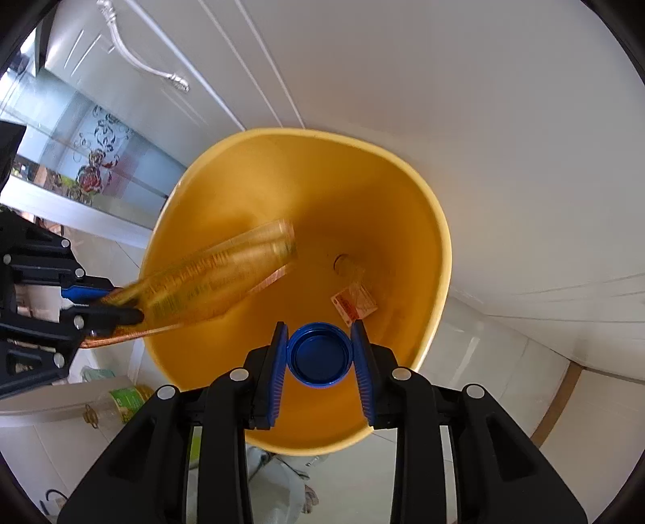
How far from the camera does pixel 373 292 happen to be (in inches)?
12.95

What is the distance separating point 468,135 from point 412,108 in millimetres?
30

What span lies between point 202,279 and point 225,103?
15.3 cm

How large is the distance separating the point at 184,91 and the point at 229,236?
16.2 cm

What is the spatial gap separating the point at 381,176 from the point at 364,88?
6.7 cm

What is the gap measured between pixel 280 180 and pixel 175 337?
0.571 feet

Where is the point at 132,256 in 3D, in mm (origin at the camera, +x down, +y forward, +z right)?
(-30, 690, -675)

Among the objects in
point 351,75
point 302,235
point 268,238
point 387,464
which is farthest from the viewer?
point 387,464

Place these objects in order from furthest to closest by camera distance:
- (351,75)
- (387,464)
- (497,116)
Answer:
(387,464) → (351,75) → (497,116)

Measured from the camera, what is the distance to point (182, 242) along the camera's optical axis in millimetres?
197

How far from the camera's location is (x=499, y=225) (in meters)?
0.14

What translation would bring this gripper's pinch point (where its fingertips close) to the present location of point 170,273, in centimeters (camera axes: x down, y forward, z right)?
(-3.1, 0.4, -9.6)

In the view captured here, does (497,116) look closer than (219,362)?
Yes

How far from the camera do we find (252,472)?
0.44m

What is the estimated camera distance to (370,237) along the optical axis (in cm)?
28.2

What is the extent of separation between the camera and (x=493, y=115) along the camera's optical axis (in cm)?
6.9

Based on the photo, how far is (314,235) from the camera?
1.107 feet

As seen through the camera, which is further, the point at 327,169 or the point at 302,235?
the point at 302,235

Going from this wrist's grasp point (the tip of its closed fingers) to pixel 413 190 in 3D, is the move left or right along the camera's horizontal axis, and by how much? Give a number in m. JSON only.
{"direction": "right", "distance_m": 0.053}

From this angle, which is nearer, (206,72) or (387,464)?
(206,72)

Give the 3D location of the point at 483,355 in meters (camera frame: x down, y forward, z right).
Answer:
(0.228, 0.492, 0.403)

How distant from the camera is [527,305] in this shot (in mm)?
252

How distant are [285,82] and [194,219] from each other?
0.14 meters

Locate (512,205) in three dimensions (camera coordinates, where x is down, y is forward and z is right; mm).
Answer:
(-36, 114, 115)

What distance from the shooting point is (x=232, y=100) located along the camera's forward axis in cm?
16.3

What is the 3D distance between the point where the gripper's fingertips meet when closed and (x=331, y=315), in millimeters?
220

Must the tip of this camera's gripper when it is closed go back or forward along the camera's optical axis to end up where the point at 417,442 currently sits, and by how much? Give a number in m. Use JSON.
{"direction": "back", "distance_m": 0.084}
